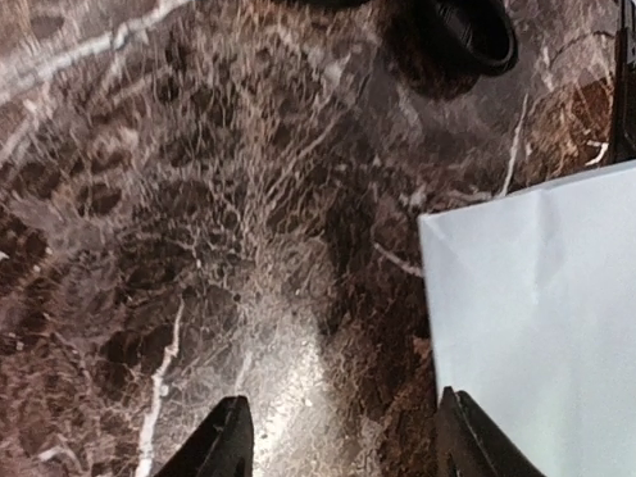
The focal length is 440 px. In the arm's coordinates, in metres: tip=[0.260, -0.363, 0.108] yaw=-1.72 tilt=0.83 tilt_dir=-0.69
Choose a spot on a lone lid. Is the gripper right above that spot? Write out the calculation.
Lone lid: at (464, 17)
Spot straight below the gripper: (236, 363)
Error right in the picture ≈ 0.148 m
Error up in the picture ≈ 0.213 m
Picture right, in the arm's axes = (cos(yaw), sin(yaw)) = (cos(-1.72), sin(-1.72)) = (-0.149, -0.989)
Picture up, in the arm's axes = (-sin(yaw), cos(yaw)) = (0.989, -0.149)
Move = error right * picture right + error up * picture up = 0.148 * (-0.149, -0.989) + 0.213 * (0.989, -0.149) = (0.189, -0.178) m
Goal = tip + move = (0.260, -0.363) + (0.189, -0.178) = (0.449, -0.541) m
Distance to move = sqrt(0.189^2 + (-0.178)^2) = 0.260 m
Lined up (within 0.02 m)? 0.260 >= 0.02, so no
